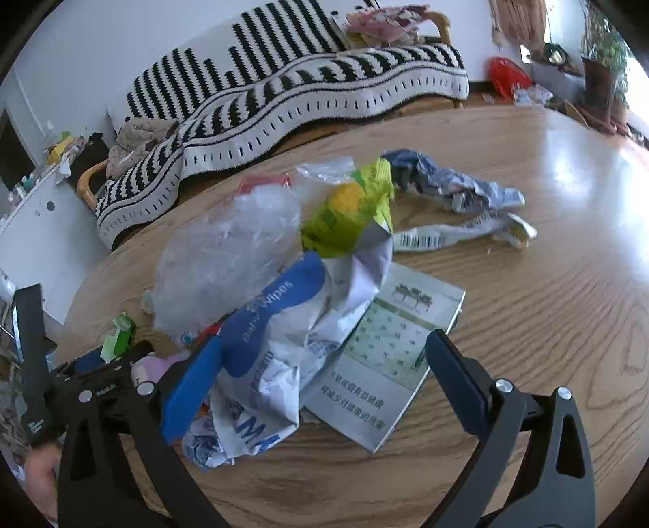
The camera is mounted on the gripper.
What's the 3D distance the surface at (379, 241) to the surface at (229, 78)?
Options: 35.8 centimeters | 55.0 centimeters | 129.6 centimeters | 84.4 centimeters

129.6 centimeters

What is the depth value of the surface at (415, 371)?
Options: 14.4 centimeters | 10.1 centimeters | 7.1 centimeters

10.1 centimeters

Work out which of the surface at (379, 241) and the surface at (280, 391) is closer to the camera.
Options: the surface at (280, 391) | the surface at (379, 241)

the surface at (280, 391)

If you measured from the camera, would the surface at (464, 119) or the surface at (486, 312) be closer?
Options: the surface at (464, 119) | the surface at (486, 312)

the surface at (486, 312)

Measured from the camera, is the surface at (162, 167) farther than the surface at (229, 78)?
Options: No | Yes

No

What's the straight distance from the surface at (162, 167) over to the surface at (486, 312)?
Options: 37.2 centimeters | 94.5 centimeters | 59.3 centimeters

94.5 centimeters

